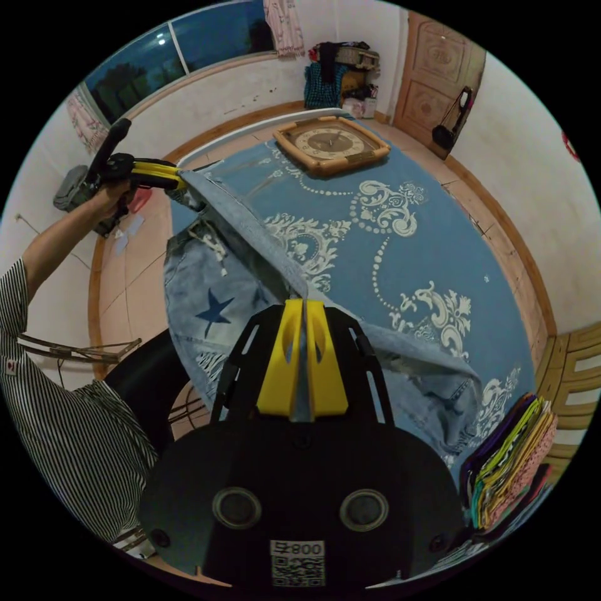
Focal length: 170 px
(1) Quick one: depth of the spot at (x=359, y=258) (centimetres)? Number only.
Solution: 42
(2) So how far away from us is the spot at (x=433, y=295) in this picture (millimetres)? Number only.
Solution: 399
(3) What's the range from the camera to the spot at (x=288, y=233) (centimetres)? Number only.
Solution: 44
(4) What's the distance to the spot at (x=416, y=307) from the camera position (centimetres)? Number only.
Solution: 39
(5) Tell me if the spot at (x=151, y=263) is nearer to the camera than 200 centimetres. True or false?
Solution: true
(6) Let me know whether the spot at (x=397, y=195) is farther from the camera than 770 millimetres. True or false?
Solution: false
